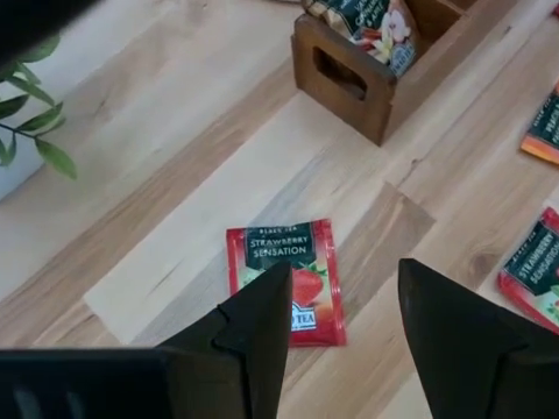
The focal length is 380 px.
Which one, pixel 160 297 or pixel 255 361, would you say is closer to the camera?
pixel 255 361

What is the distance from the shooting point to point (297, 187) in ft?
0.81

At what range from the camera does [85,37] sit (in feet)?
1.01

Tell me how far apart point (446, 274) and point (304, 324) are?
0.294 feet

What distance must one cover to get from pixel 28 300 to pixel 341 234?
0.20 m

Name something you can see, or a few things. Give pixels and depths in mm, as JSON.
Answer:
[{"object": "red strawberry tea sachet", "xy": [309, 284], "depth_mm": 222}]

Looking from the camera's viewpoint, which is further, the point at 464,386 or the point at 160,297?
the point at 160,297

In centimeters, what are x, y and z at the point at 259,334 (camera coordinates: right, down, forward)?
(-0.3, 2.2, 6.7)

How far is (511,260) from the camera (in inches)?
8.38

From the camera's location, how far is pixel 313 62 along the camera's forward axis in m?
0.23

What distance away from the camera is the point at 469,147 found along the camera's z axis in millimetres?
241

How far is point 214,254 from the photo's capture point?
23.8 centimetres

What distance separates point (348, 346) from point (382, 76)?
15.0cm

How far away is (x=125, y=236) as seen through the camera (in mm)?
249

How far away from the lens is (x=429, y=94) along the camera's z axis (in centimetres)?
25.2

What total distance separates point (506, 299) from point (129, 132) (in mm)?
268

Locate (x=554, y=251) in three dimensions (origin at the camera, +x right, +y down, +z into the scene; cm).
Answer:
(16.5, 2.5, 21.1)
